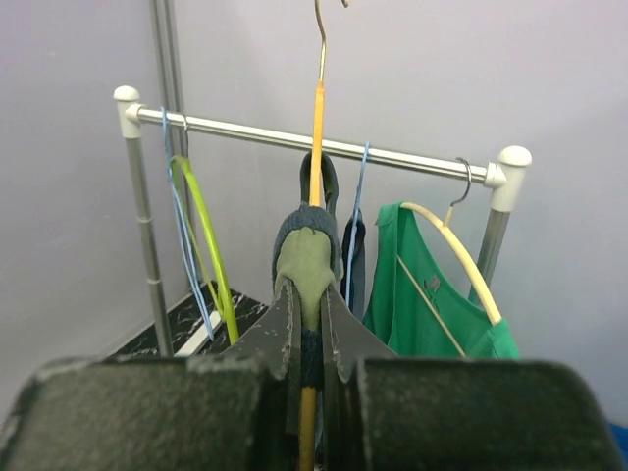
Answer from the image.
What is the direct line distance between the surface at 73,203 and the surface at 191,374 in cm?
Best guess: 81.8 centimeters.
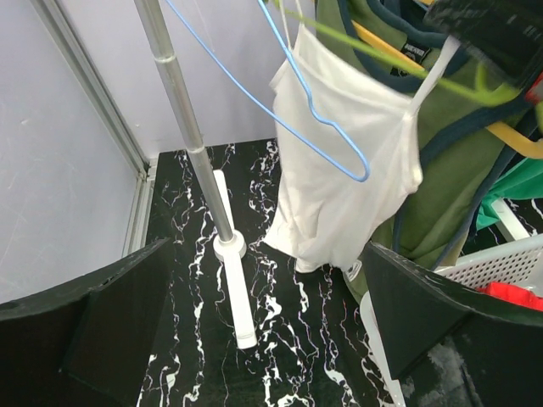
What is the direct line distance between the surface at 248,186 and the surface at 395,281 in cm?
Best guess: 61.0 centimeters.
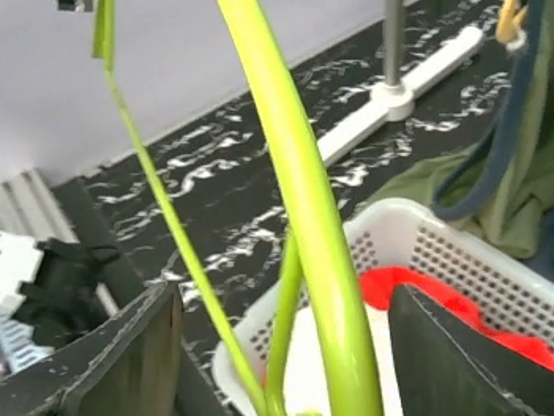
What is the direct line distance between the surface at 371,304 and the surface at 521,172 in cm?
Best guess: 19.3 centimeters.
